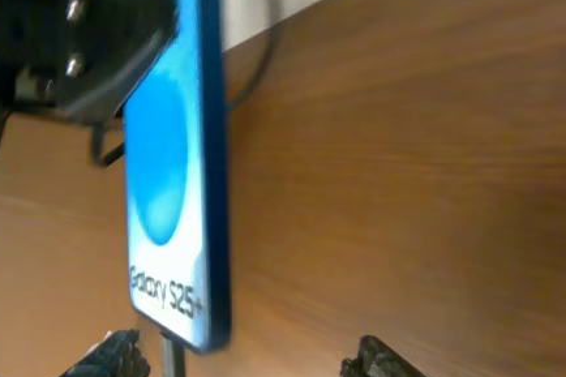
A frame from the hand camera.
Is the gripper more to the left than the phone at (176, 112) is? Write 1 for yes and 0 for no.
0
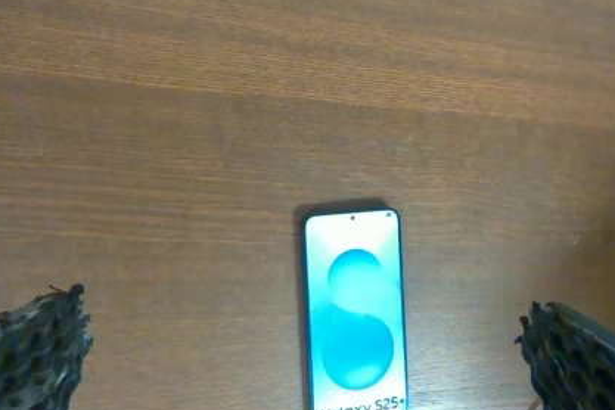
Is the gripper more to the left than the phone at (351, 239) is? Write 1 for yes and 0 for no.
1
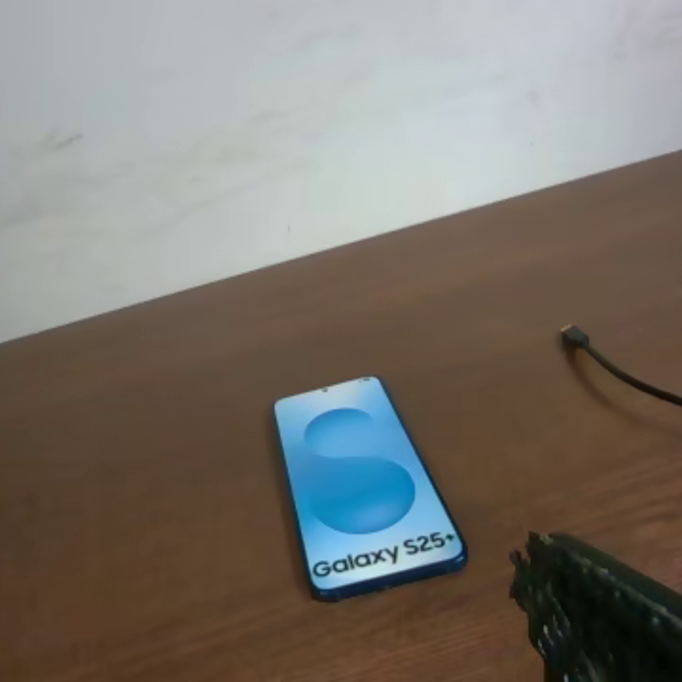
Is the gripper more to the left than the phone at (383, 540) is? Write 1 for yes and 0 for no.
1
